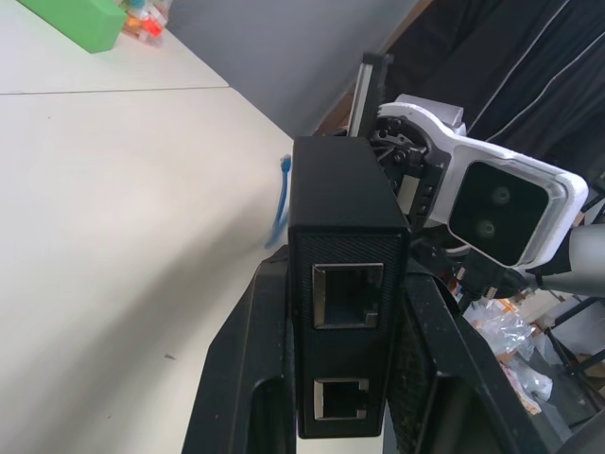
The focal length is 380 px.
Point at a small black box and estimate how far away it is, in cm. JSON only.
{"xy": [350, 229], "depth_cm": 6.6}
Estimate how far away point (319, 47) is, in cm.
88.0
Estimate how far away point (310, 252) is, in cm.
6.8
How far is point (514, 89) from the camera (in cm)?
82.4
